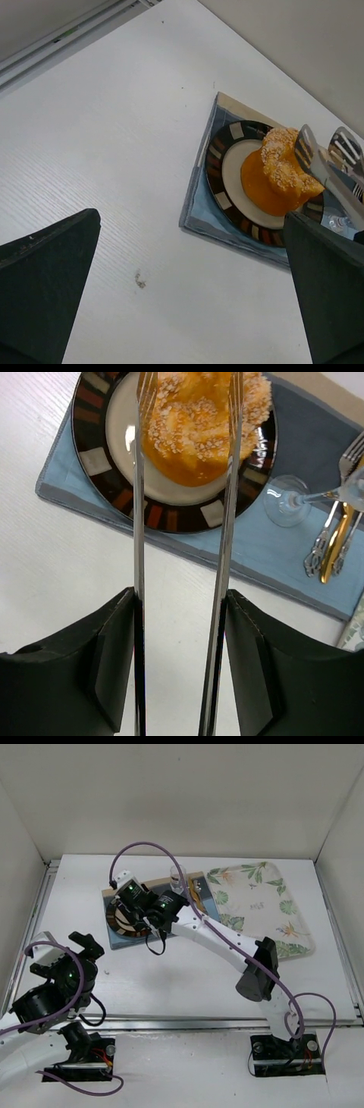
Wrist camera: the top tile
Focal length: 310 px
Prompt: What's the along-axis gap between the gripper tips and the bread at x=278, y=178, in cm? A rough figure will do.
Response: About 18 centimetres, forward only.

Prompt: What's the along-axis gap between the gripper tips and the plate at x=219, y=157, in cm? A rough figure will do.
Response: About 24 centimetres, forward only.

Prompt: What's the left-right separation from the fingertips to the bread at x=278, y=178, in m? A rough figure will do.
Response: 0.11 metres right, more or less.

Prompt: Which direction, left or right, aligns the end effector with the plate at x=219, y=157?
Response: Right, as far as I can tell.

